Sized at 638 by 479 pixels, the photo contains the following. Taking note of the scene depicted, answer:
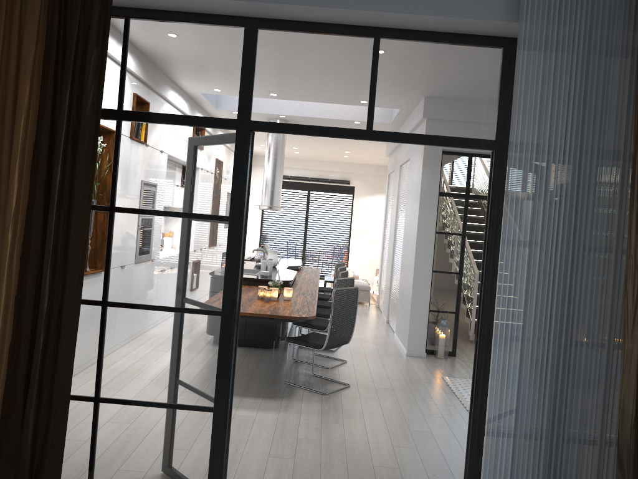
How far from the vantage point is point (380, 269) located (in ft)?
36.7

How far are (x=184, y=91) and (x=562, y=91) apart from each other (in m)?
1.94

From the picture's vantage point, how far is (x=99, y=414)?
9.84 feet

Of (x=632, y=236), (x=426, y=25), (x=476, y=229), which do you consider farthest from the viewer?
(x=476, y=229)

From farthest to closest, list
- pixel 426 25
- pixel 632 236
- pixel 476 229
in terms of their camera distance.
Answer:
pixel 476 229 > pixel 426 25 > pixel 632 236

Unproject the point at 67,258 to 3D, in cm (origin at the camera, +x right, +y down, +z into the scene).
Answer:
(-119, 16, 262)

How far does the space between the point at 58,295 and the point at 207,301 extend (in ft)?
2.40

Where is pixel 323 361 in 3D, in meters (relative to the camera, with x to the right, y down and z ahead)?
(0.06, 1.61, 6.51)

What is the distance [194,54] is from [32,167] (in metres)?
1.01

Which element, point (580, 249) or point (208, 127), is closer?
point (580, 249)

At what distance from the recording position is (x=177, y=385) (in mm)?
2994

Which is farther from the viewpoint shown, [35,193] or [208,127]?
[208,127]

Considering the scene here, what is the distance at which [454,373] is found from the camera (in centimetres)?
646

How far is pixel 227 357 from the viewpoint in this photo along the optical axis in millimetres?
2980

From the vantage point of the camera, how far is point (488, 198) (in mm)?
2976

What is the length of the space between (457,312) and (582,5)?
516cm

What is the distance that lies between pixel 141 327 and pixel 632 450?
249 cm

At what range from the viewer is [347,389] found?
549cm

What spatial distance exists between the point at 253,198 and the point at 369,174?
3308mm

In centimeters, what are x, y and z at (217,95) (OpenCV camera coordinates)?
(-55, -70, 298)

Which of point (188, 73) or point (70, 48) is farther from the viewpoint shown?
point (188, 73)

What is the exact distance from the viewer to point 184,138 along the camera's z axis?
2986 millimetres

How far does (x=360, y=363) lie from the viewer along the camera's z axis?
21.5ft
